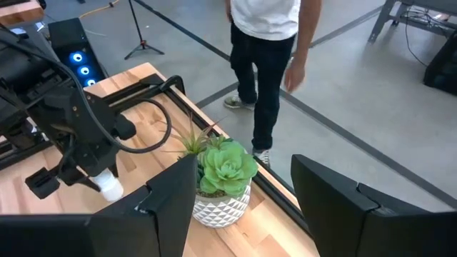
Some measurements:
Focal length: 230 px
Q1. In the picture from the camera on the wrist, what's the up/down difference between the plant pot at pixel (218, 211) and the gripper's direction line, in inches? Reply in plain English.
A1. Roughly 8.4 in down.

Q2. How far to the side of the end effector does the plant pot lie, in inches? Reply in plain English.
A2. Roughly 1.0 in left for the plant pot.

Q3. How far does the TCP still need to travel forward to reach the level of the plant pot, in inches? Reply in plain English.
A3. About 8.7 in.

